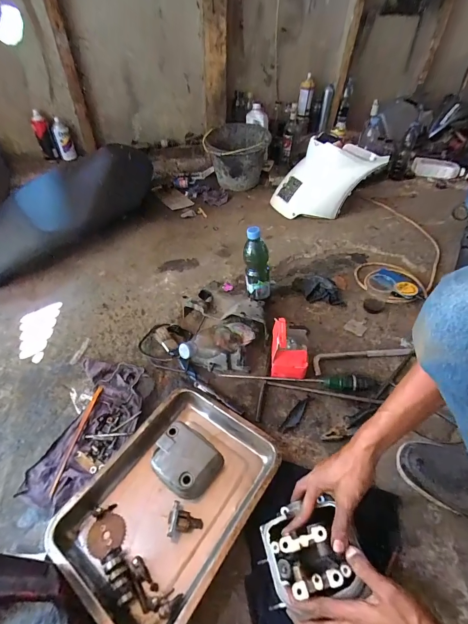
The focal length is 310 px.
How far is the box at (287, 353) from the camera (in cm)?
68.7
